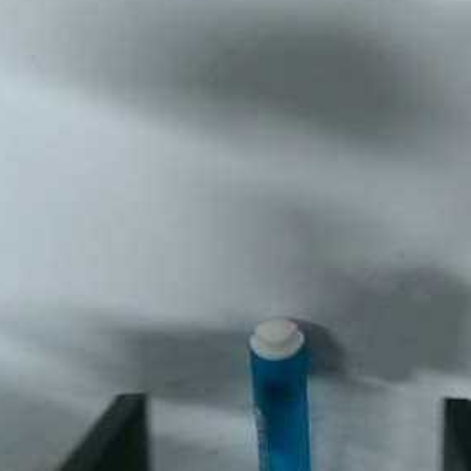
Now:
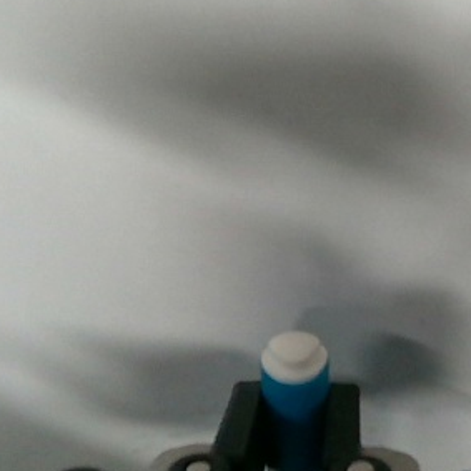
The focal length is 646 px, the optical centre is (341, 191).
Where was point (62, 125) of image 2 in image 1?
[65, 112]
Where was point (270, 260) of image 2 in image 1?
[265, 239]
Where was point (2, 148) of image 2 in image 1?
[8, 135]
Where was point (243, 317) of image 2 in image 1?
[240, 294]
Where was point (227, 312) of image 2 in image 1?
[224, 289]
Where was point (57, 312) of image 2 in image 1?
[63, 291]
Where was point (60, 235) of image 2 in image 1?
[65, 218]
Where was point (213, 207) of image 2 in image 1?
[210, 188]
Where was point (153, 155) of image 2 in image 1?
[152, 140]
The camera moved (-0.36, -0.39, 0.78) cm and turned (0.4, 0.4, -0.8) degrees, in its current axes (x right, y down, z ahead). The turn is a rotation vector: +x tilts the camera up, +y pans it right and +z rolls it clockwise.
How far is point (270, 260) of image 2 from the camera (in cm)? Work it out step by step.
Same point in image 1: (265, 239)
Lens distortion: small
With the camera's turn undone = (265, 239) rotated by (-0.4, -0.4, 0.8) degrees = (260, 242)
Disparity in y = 242 - 260 = -18 px
Pixels from centre = 242 - 191 = 51 px
Depth = (focal length * move down - pixels from centre * move ahead) / disparity = (646 * (-0.39) - 51 * 0.78) / (-18) = (-251.94 - 39.78) / (-18) = -291.72 / (-18) = 16.2 cm
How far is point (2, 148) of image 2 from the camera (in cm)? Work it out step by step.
Same point in image 1: (8, 135)
Lens distortion: small
With the camera's turn undone = (8, 135) rotated by (-0.4, -0.4, 0.8) degrees = (3, 135)
Disparity in y = 135 - 148 = -13 px
Pixels from centre = 135 - 191 = -56 px
Depth = (focal length * move down - pixels from centre * move ahead) / disparity = (646 * (-0.39) - (-56) * 0.78) / (-13) = (-251.94 - (-43.68)) / (-13) = -208.26 / (-13) = 16.0 cm
